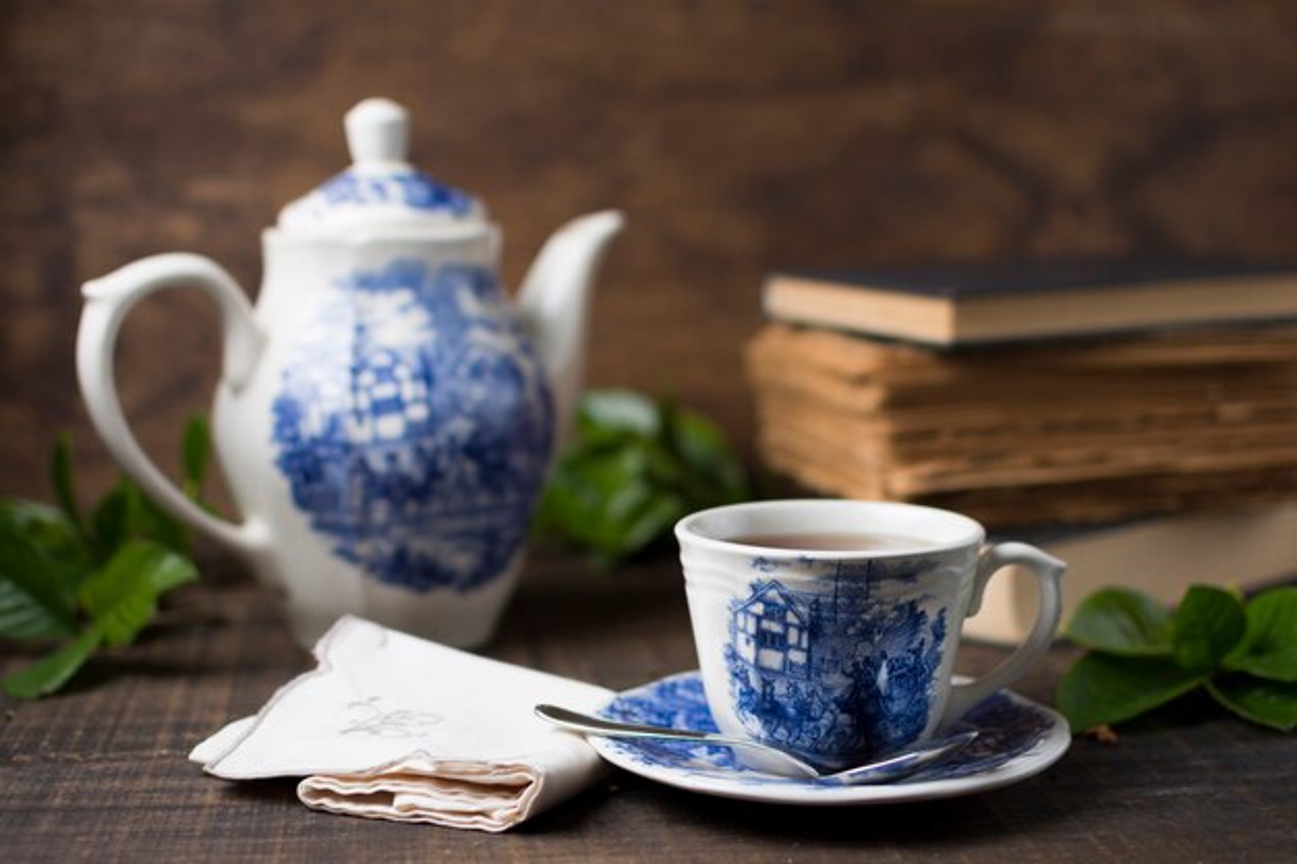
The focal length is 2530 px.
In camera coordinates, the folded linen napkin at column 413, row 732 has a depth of 82.2 cm.
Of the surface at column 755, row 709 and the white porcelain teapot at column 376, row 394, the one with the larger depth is the white porcelain teapot at column 376, row 394.
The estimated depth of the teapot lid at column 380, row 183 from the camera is 99.8 cm.
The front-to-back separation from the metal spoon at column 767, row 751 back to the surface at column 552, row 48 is 46.8 cm.
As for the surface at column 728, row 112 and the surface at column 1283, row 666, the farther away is the surface at column 728, row 112.
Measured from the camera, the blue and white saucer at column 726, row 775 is 78.6 cm away.
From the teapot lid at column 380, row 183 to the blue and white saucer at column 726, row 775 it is 32.2 cm.
